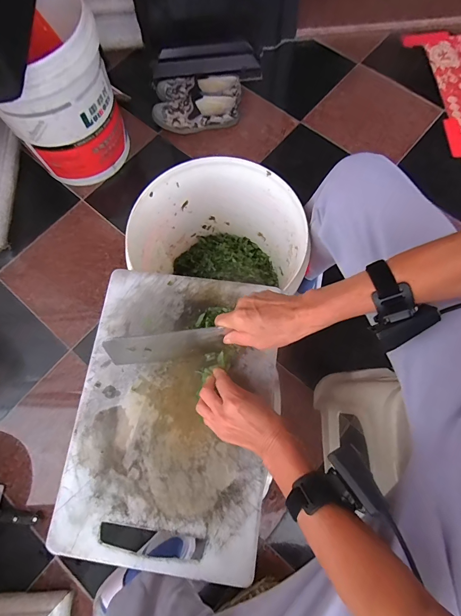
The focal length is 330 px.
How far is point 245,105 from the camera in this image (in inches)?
41.38

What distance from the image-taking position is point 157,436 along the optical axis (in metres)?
0.476

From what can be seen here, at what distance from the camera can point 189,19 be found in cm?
94.4

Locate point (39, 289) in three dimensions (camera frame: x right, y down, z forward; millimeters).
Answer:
(-511, -49, 896)

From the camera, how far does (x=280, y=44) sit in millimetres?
1103

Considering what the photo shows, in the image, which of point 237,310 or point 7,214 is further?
point 7,214

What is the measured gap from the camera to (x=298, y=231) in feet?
2.032

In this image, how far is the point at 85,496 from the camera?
1.512 ft

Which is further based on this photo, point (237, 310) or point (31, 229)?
point (31, 229)

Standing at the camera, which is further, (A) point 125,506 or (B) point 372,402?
(B) point 372,402

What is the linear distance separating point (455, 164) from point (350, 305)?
2.981 feet

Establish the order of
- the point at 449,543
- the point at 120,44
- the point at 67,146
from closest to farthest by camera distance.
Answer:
1. the point at 449,543
2. the point at 67,146
3. the point at 120,44

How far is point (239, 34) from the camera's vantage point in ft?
3.325

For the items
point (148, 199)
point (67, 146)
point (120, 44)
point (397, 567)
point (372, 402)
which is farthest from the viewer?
point (120, 44)

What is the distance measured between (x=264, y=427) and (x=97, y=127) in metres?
0.827

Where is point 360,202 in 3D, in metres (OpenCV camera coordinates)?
(0.163, -0.131, 0.418)

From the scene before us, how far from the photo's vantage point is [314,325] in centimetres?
36.5

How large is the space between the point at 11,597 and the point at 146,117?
1.255 m

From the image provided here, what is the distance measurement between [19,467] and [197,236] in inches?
26.47

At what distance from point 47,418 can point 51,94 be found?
27.89 inches

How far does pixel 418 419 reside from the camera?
0.405m

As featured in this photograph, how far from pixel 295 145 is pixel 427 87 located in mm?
462

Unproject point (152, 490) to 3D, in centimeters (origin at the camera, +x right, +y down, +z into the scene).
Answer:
(-10.6, 24.9, 45.7)
